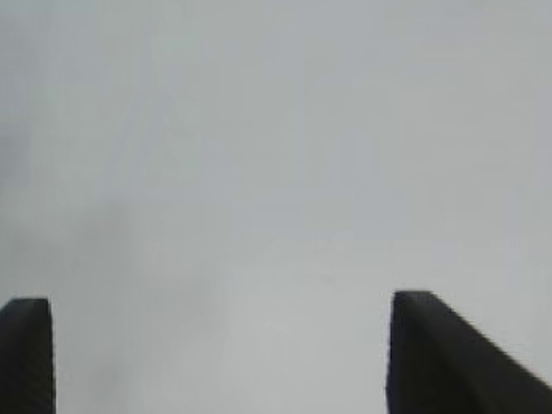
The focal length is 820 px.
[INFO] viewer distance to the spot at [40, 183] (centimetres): 37.5
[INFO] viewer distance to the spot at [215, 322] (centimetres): 33.6
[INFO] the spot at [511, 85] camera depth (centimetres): 41.2
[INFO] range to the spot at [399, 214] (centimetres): 36.6
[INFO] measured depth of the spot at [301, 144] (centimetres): 38.9
